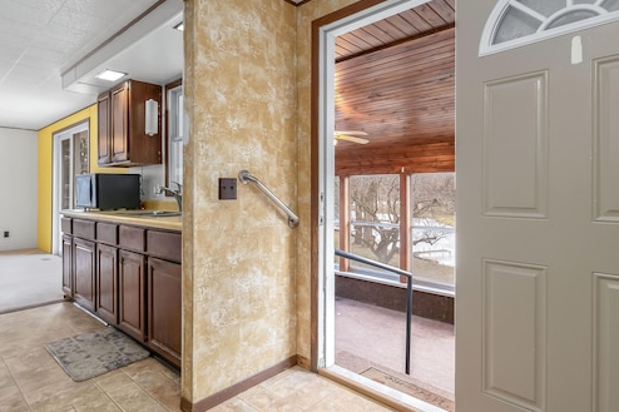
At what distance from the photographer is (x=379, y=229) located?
6734 millimetres

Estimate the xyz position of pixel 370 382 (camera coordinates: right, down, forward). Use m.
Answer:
(0.35, 1.01, 2.09)

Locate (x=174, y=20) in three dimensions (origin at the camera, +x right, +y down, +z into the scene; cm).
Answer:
(-86, -119, 237)

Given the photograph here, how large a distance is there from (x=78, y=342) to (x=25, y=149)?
5828mm

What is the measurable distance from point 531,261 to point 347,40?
1.93 metres

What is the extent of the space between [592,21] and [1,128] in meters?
8.47

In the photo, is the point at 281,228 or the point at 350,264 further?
the point at 350,264

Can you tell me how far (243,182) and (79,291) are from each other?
2466 mm

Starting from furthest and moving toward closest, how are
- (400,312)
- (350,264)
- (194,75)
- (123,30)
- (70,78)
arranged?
(350,264) → (400,312) → (70,78) → (123,30) → (194,75)

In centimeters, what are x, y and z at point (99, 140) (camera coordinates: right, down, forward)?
(-237, -74, 425)

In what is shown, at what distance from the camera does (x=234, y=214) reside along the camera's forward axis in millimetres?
1983

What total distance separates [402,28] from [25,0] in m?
2.41

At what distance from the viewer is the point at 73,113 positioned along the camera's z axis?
565 centimetres

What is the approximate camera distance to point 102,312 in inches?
121

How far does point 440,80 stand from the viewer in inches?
122

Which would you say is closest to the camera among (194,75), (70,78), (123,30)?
(194,75)

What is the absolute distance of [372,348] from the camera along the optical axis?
13.3 feet

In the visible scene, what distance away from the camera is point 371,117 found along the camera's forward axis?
4.36 m

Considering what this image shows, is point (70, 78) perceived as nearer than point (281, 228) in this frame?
No

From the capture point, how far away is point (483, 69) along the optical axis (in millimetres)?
1451

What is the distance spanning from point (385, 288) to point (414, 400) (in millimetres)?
4272

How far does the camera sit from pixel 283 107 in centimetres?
222

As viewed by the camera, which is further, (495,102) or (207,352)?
(207,352)
